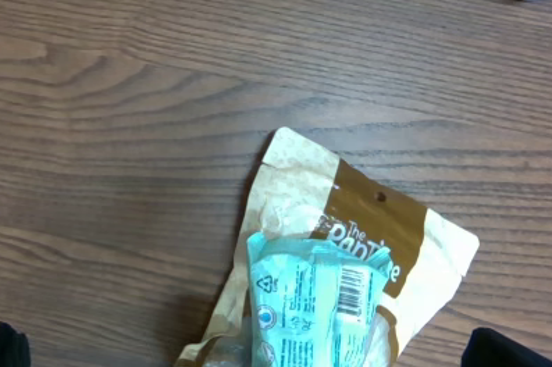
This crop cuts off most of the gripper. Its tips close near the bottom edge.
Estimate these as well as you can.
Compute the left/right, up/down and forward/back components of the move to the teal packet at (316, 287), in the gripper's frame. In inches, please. The TCP reaches the teal packet at (316, 287) after a tool-frame translation of 1.7in right, 3.2in down and 4.9in forward.
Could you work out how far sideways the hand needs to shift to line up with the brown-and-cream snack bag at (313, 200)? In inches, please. 1.8in right to line up with the brown-and-cream snack bag at (313, 200).
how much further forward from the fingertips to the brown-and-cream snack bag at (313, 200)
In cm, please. 16.2cm ahead.
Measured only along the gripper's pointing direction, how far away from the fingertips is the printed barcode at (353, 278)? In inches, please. 5.0in in the pointing direction.
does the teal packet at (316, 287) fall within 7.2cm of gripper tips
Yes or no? No
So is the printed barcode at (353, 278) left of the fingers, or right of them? Right, no doubt.
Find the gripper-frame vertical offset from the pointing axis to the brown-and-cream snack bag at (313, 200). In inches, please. For the arm to point straight at the brown-and-cream snack bag at (313, 200), its up/down shift in the gripper's frame is 1.9in down.
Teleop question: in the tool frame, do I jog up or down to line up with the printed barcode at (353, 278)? In the gripper's frame, pointing straight at the printed barcode at (353, 278) requires the gripper to move down.
